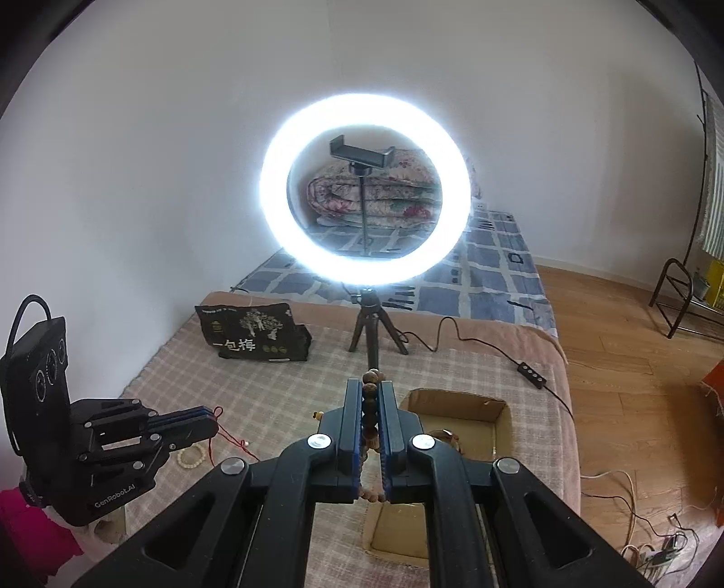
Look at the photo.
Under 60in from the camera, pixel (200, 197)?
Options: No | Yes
Yes
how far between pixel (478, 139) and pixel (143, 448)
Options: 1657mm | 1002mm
1657mm
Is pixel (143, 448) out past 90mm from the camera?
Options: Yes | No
Yes
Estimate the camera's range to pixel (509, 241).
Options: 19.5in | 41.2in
41.2in
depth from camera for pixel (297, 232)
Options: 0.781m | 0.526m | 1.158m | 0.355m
0.355m
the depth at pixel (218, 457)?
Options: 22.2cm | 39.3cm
39.3cm
